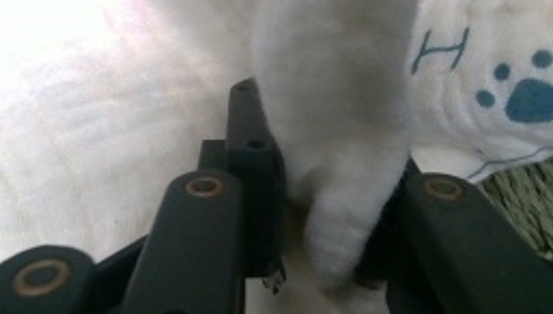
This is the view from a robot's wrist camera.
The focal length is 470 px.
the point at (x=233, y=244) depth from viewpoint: 0.066 m
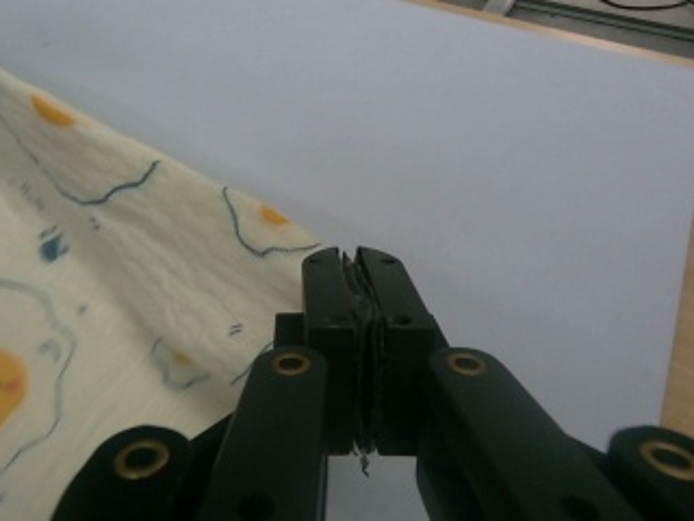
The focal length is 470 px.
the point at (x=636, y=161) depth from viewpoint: 0.221 m
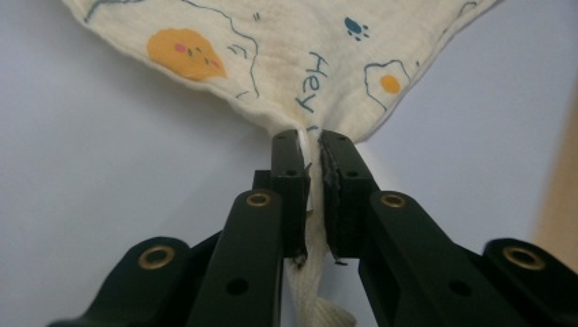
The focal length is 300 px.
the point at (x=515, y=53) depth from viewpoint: 0.178 m
